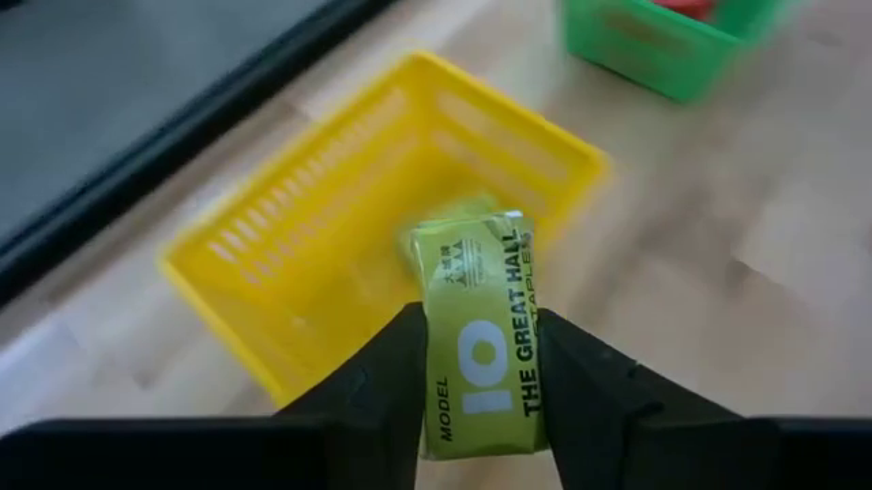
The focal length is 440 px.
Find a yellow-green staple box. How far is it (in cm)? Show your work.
Location: (473, 251)
Edge pixels: (470, 217), (486, 455)
Span in the image = √((486 - 470)² + (455 - 217)²) = 239 px
Real span ≈ 5.1 cm
Distance = focal length × real span / span in the image = 440 × 5.1 / 239 = 9.4 cm
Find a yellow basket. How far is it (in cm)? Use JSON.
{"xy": [286, 267], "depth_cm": 22.1}
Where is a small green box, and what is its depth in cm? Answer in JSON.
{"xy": [668, 49], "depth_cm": 23.5}
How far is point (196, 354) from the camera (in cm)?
21.3
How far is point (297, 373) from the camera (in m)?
0.170
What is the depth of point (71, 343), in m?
0.219
